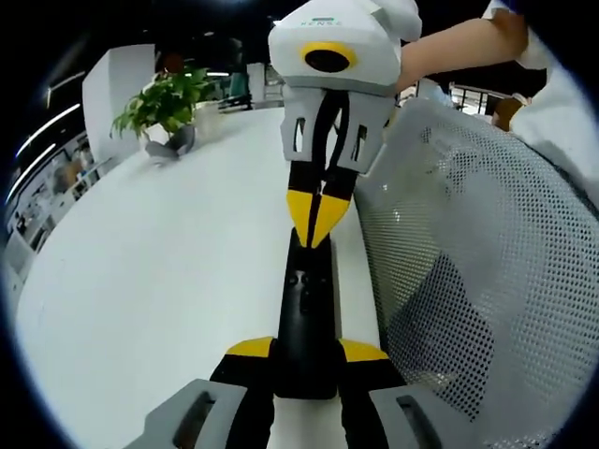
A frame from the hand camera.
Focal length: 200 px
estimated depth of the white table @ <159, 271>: 167 mm.
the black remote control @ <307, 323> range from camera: 124 mm.
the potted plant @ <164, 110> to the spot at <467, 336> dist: 765 mm.
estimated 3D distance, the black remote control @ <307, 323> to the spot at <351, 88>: 160 mm.
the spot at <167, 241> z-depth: 200 mm.
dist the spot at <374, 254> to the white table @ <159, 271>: 232 mm.
